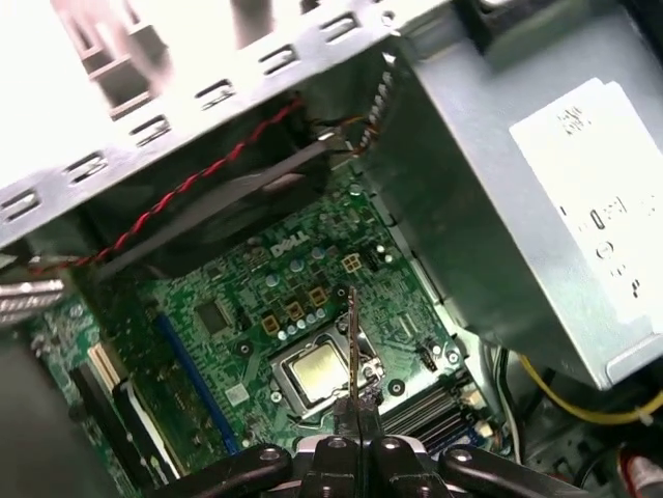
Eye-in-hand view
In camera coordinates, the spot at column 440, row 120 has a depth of 14.3 centimetres.
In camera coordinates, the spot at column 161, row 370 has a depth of 23.3 centimetres.
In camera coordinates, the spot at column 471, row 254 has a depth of 18.7 centimetres.
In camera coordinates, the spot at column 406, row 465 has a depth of 10.4 centimetres.
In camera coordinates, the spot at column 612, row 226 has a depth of 14.1 centimetres.
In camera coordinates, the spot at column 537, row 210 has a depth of 14.1 centimetres.
